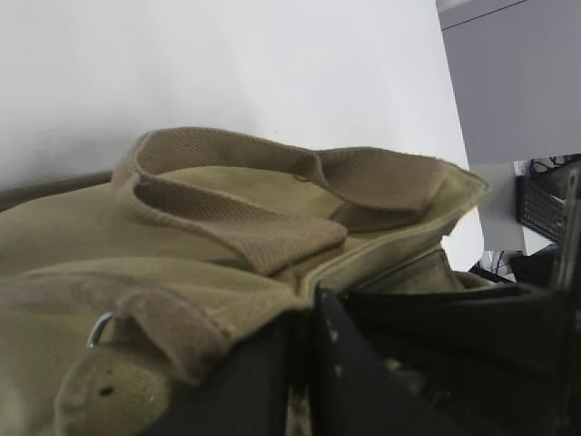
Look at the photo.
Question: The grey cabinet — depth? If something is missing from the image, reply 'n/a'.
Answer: around 1.016 m

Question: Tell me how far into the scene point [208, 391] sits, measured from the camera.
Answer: around 0.073 m

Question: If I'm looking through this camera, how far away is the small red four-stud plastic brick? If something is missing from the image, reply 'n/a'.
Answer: n/a

